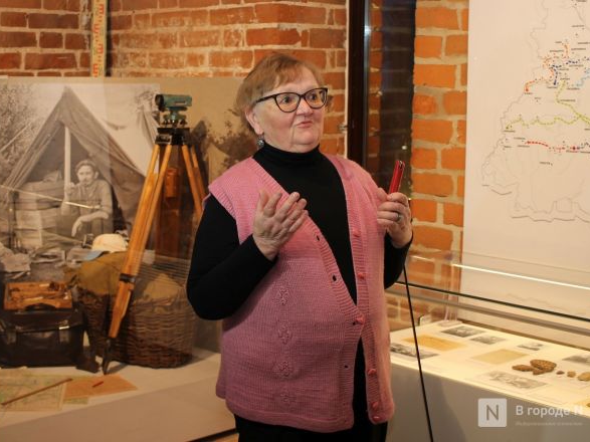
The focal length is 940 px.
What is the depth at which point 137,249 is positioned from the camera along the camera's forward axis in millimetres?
3295

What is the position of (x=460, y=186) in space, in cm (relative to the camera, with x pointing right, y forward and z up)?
(62, 350, 13)

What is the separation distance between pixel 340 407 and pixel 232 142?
151 cm

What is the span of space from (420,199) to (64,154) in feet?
4.47

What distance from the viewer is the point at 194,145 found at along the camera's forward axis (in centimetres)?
337

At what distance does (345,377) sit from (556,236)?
1.31 meters

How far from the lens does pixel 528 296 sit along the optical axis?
101 inches

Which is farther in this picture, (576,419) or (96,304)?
(96,304)

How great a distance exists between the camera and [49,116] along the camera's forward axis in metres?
3.09

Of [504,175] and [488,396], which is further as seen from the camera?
[504,175]

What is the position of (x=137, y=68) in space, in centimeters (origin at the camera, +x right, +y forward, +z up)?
(-74, 442, 72)

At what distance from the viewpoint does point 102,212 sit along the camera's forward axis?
10.5 feet

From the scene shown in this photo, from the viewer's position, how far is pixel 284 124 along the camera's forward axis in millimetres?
2267

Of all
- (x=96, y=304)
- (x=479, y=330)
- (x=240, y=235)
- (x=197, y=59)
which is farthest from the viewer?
(x=197, y=59)

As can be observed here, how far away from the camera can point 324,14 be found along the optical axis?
382 centimetres

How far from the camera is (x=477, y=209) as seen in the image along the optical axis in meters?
3.44

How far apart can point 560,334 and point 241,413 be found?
86 cm

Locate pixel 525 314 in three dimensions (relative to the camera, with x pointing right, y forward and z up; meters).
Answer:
(0.61, 2.49, -0.25)

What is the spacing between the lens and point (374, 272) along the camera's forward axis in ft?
7.41

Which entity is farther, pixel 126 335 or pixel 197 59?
pixel 197 59

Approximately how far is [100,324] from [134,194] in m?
0.47

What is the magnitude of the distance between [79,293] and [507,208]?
152 centimetres

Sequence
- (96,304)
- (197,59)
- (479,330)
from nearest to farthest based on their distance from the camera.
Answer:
(479,330)
(96,304)
(197,59)
